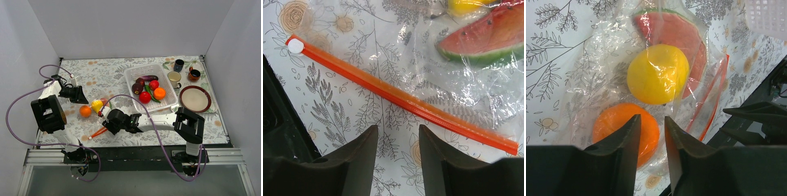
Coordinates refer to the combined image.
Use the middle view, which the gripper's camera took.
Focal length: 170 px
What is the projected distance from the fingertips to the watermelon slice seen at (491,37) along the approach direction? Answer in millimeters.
98 millimeters
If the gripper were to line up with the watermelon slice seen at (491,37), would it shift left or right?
right
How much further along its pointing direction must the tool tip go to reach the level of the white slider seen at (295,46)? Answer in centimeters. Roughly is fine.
9 centimeters
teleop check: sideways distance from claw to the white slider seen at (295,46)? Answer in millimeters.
112 millimeters left
